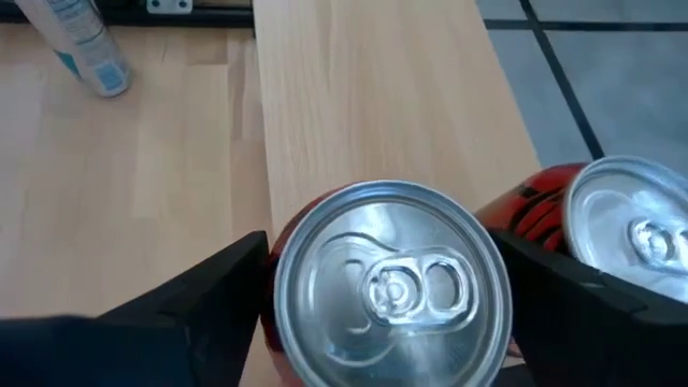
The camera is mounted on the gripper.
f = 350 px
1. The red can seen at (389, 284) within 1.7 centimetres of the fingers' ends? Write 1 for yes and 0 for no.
0
